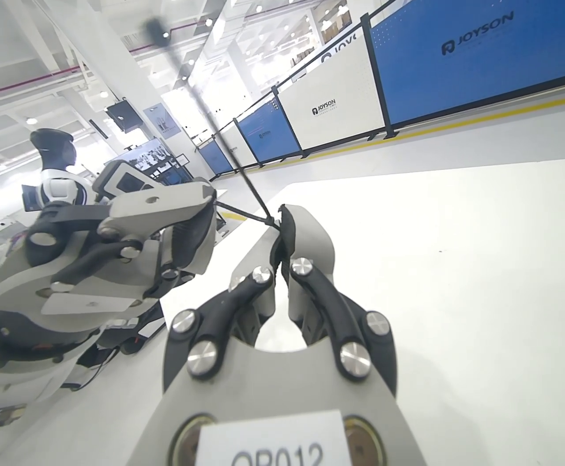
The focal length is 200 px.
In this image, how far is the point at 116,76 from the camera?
9.584 feet

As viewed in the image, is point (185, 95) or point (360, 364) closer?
point (360, 364)

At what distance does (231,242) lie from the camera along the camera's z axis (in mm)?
591

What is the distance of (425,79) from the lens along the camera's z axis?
5.796ft

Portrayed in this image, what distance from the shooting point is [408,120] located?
2063mm

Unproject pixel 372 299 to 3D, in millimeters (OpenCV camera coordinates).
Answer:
(105, 112, 269)

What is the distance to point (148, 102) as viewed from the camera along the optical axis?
3282 millimetres

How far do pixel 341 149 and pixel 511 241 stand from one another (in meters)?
2.662

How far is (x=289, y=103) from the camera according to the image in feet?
9.116

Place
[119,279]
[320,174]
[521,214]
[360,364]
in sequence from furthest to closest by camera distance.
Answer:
1. [320,174]
2. [521,214]
3. [119,279]
4. [360,364]

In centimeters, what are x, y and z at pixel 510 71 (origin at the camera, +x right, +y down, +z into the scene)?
(159.9, -109.5, 145.7)

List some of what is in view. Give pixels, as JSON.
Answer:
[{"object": "zip tie", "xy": [248, 185]}]

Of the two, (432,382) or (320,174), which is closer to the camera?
(432,382)

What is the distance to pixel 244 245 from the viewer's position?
54.3cm

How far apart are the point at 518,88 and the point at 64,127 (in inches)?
256.27

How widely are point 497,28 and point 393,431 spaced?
2352mm

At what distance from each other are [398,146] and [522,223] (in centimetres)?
205.2

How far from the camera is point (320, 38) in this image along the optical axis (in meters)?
3.972
